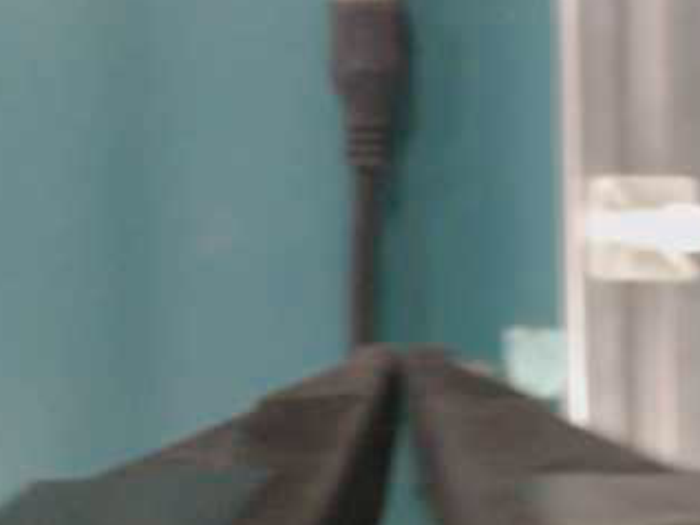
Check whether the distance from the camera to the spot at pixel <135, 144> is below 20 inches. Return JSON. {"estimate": true}
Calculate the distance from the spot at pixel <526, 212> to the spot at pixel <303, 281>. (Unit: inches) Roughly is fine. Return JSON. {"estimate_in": 2}
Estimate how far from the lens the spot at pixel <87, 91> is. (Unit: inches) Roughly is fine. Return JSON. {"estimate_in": 12}
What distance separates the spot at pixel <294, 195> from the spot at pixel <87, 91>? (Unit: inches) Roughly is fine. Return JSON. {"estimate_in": 2}
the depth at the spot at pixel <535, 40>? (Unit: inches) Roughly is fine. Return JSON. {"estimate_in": 12}
